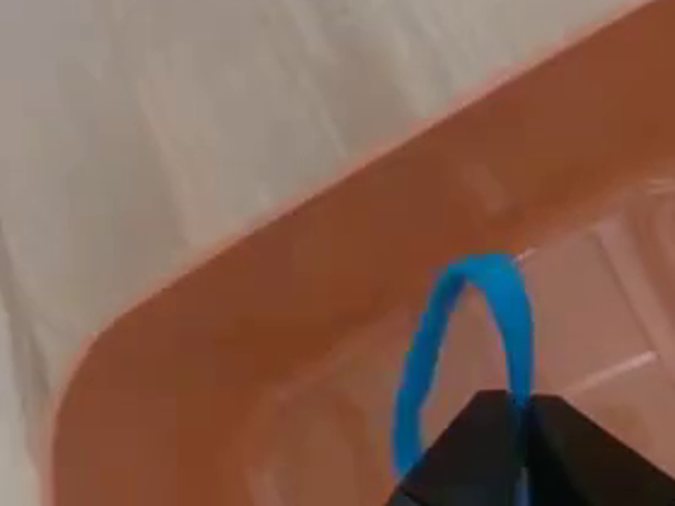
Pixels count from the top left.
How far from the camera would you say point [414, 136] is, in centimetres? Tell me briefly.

Maybe 13.0 cm.

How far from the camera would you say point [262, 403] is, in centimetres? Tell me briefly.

Maybe 18.3 cm.

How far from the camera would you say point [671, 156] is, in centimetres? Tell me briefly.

Maybe 16.6 cm.

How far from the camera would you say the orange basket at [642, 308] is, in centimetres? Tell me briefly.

Maybe 16.5 cm.

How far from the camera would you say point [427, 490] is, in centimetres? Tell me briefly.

Maybe 7.3 cm.

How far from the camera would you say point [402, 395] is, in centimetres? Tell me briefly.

Maybe 17.2 cm.

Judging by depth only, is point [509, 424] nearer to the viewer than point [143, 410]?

yes

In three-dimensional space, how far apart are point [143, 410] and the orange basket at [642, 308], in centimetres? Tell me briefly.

Around 10.5 cm, point to point.

